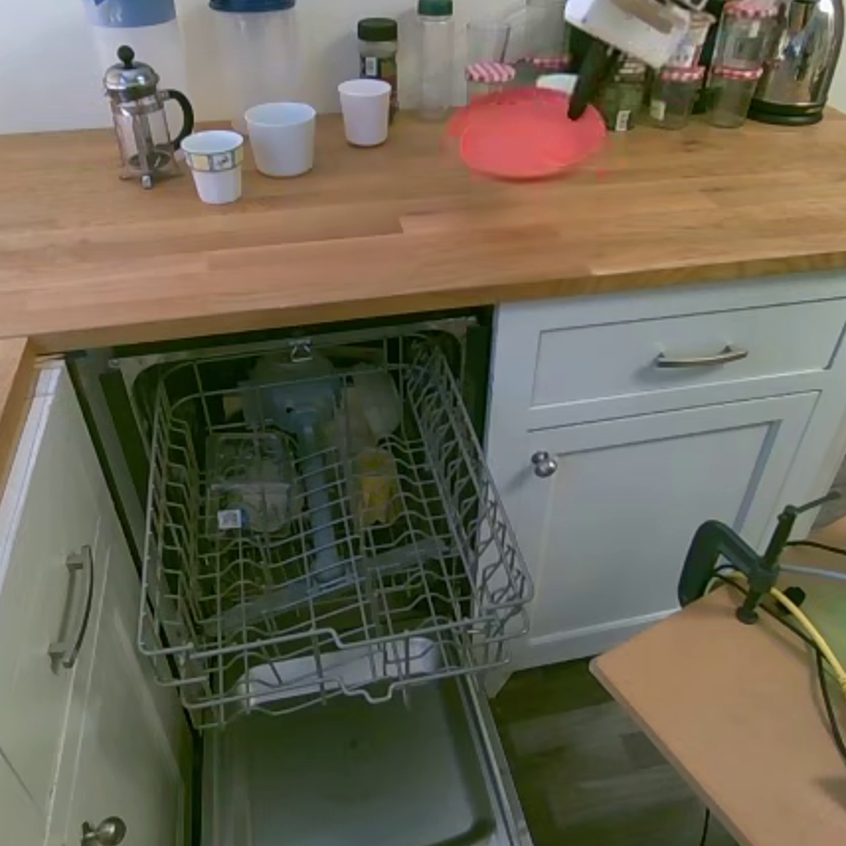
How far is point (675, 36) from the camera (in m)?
0.974
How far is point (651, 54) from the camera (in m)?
0.971
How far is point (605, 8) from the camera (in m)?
0.877
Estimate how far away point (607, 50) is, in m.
0.934
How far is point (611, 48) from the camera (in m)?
0.935
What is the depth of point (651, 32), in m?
0.945
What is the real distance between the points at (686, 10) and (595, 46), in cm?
12.2
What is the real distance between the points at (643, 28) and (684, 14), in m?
0.063
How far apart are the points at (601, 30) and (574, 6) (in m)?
0.048
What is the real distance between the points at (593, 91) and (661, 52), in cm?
10.5
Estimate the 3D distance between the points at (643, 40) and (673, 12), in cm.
4.7
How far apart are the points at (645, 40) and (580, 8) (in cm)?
12.9
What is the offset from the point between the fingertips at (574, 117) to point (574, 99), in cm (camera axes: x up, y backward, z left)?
1.8, 1.4, 0.3
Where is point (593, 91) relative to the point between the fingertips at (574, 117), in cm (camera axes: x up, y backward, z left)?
2.3, 2.8, -1.9
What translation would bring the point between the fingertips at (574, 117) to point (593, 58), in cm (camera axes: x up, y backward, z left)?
5.6, 5.0, -1.4
